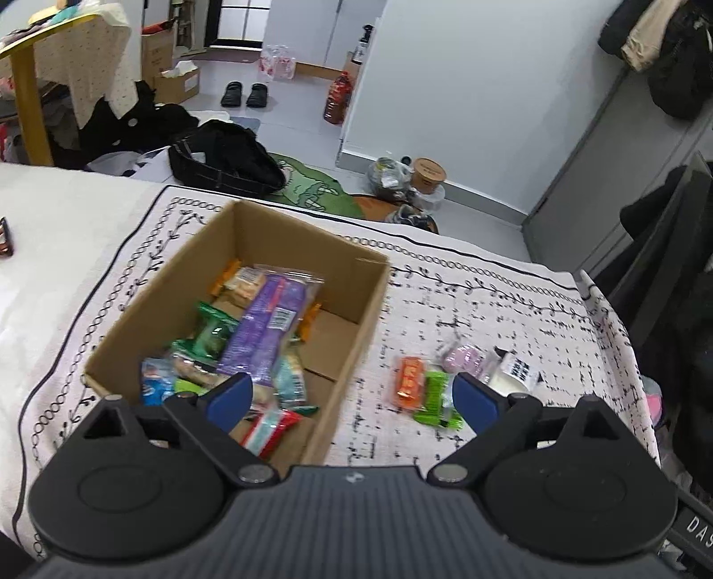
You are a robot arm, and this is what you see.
Q: Compute the depth of the cardboard box at (371,311) in camera coordinates. In m, please. Digits only.
A: 0.229
Q: Is the camera more than 0.13 m away from the long purple packet at (267,330)?
A: Yes
Q: Can you see whether the black bag at (227,157) or the green packet at (210,331) is farther from the camera?
A: black bag
Q: Tell me how far into the scene the green mat at (311,189) sits, measured from the camera. In m, please. Digits only.
A: 1.167
Q: distance camera point (245,168)
In m, please. Digits only.
A: 0.938
Q: Which object, point (205,294) or point (385,169), has more distance to the camera?
A: point (385,169)
Q: depth check: point (505,367) beyond point (526,170)?
A: No
Q: Distance of point (243,95) from the lens? In m, please. Digits only.
A: 1.568
